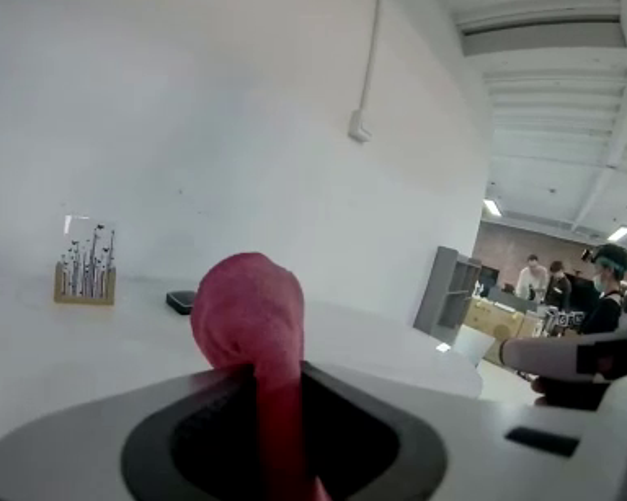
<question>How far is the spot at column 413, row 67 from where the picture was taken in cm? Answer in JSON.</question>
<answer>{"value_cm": 90.4}</answer>
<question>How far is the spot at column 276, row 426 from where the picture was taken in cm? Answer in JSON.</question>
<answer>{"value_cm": 8.8}</answer>
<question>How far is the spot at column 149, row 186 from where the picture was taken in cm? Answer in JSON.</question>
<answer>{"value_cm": 43.2}</answer>
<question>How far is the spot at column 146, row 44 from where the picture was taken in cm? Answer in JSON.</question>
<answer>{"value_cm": 34.2}</answer>
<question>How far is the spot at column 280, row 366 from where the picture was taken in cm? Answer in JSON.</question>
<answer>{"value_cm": 9.5}</answer>
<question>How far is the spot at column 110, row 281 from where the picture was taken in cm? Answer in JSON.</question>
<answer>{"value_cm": 32.5}</answer>
